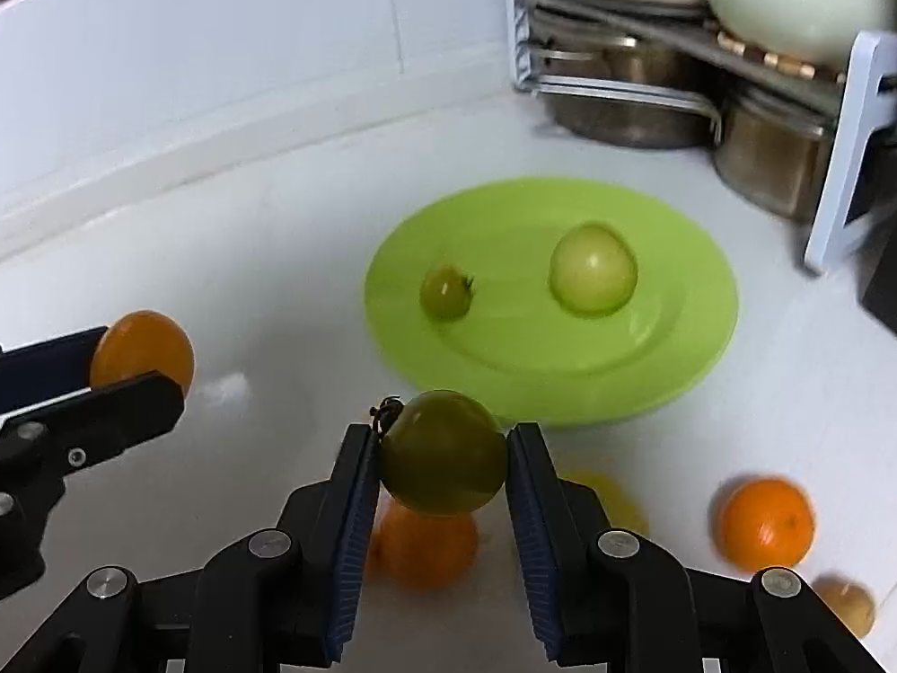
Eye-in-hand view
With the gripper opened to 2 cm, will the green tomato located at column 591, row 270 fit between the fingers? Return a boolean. false
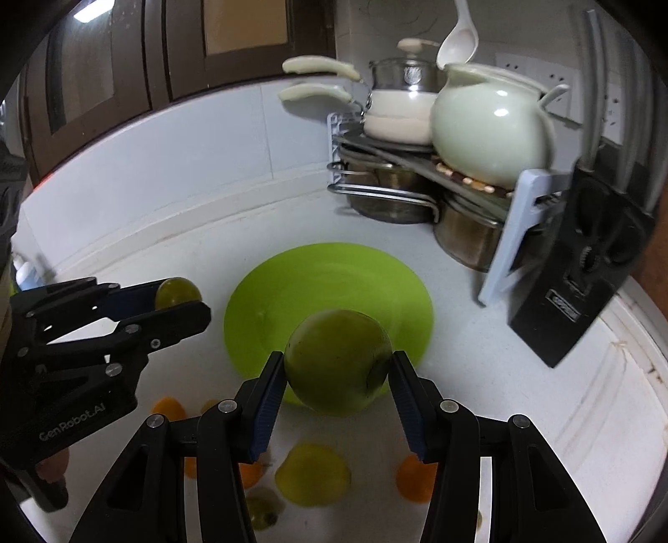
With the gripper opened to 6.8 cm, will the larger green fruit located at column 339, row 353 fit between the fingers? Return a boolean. true
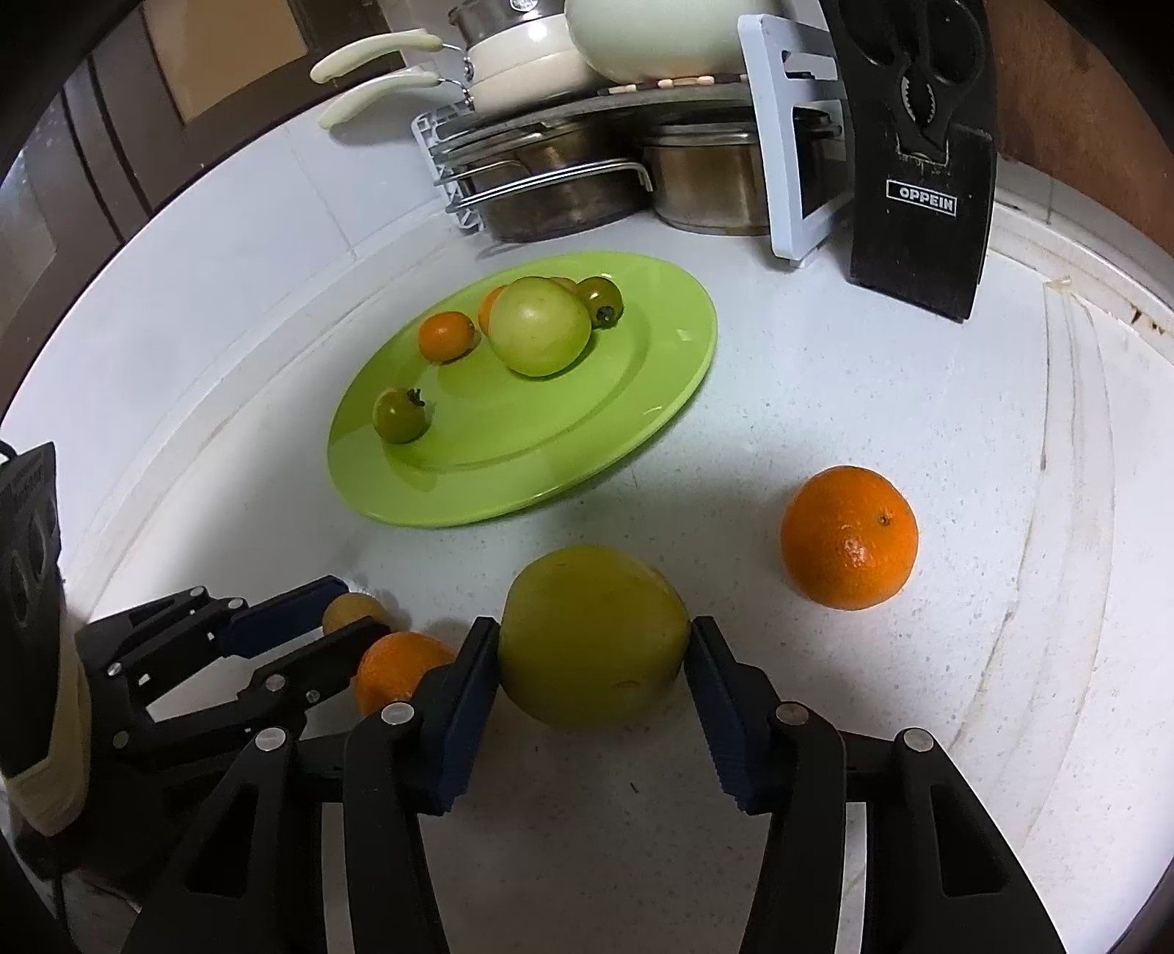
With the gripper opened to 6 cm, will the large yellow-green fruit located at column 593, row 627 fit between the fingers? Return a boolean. true
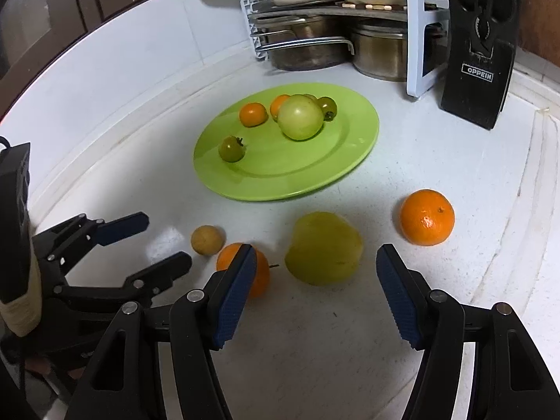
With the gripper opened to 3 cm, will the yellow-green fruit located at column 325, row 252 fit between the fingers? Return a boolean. false
